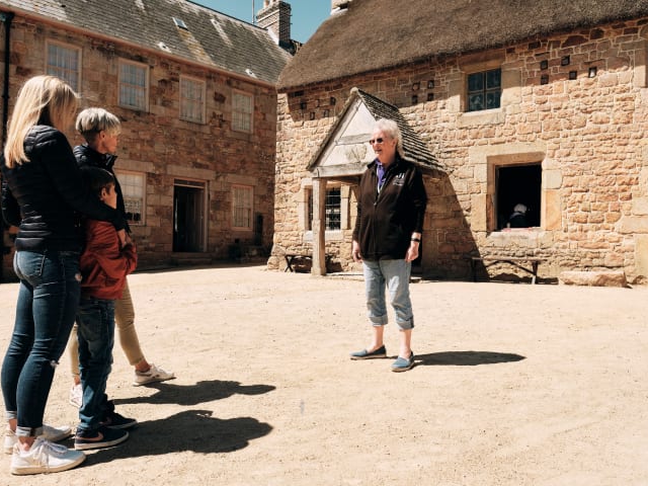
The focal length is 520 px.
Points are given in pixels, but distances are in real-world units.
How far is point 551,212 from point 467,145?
2334 mm

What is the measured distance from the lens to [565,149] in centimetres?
1031

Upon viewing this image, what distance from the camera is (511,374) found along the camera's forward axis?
3.80 metres

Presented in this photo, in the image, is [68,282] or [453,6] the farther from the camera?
[453,6]

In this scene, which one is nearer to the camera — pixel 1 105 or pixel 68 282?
pixel 68 282

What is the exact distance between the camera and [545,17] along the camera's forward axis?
10405 mm

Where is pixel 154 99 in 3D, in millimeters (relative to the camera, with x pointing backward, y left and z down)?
(-15588, 5128, -4332)

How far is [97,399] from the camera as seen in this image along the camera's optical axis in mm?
2676

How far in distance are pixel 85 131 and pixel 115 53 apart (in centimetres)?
1358

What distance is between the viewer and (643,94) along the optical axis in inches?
377

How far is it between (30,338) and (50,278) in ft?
1.12

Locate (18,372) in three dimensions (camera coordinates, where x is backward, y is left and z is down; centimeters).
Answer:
(-250, 148, 63)

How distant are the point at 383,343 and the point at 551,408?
1.68 m

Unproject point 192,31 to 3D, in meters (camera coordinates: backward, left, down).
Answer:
(-17.65, 4.49, -7.23)

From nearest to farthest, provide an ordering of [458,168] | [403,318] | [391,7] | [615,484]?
[615,484] → [403,318] → [458,168] → [391,7]

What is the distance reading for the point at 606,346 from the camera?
15.2ft

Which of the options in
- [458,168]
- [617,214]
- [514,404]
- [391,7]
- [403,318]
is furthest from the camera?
[391,7]

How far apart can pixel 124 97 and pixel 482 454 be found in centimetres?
1510

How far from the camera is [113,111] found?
48.8ft

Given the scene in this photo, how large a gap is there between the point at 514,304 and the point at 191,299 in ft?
16.0

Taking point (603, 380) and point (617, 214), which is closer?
point (603, 380)

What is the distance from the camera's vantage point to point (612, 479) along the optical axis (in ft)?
7.19

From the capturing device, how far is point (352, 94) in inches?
431
